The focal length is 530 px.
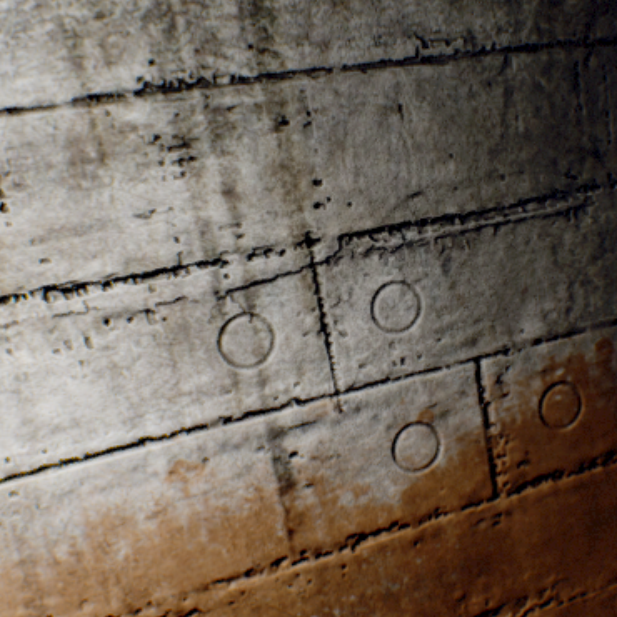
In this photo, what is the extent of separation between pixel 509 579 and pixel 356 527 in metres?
0.42

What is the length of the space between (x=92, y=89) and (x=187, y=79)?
0.17 m

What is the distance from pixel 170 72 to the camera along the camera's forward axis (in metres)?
1.00

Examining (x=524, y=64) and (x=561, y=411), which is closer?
(x=524, y=64)

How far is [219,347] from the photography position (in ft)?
3.72

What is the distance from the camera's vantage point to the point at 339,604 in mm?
1275

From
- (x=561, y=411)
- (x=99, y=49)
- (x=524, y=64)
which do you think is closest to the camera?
(x=99, y=49)

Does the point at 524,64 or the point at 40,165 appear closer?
the point at 40,165

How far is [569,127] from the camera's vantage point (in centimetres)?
114

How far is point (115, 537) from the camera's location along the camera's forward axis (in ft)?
3.87

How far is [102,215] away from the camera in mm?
1058

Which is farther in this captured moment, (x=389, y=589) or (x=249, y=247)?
(x=389, y=589)

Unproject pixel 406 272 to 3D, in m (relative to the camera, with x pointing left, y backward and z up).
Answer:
(-0.22, -1.16, 0.08)

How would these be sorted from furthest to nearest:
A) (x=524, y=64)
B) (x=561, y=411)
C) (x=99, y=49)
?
(x=561, y=411) > (x=524, y=64) > (x=99, y=49)

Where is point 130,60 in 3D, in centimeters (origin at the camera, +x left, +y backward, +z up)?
(33, -99, 46)

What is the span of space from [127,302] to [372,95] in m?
0.65

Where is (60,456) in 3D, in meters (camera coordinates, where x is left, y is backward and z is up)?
(0.47, -1.14, -0.28)

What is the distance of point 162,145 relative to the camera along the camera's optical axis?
104cm

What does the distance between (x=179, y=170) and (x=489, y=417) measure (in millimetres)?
877

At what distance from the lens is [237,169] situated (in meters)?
1.07

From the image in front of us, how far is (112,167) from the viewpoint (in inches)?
40.9

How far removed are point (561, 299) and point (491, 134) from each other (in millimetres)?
427

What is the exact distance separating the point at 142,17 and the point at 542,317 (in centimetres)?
105
